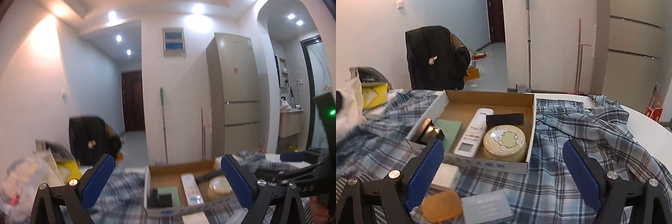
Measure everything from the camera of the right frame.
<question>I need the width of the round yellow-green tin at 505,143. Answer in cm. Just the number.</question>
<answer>7.1</answer>
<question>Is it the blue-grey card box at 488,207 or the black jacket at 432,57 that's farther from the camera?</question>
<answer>black jacket</answer>
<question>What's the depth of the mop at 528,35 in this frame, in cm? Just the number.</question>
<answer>160.9</answer>
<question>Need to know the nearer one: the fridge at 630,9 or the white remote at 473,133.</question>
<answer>white remote</answer>
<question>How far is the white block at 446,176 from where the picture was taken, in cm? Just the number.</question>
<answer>23.3</answer>
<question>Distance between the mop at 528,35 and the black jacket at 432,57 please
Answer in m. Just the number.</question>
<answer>0.973</answer>
